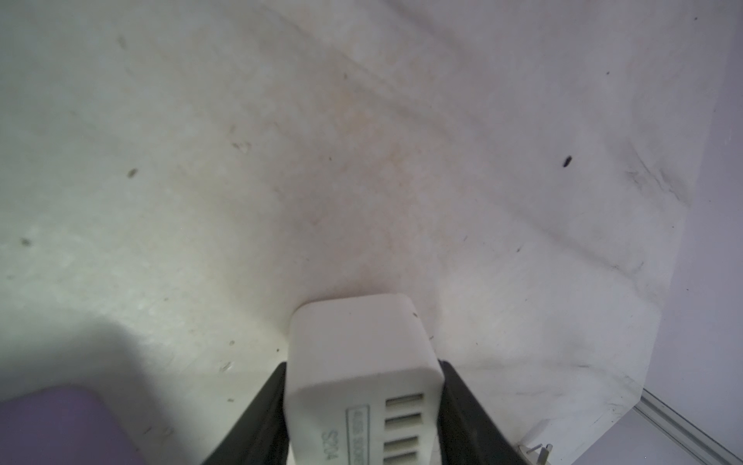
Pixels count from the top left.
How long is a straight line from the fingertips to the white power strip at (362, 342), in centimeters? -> 2.2
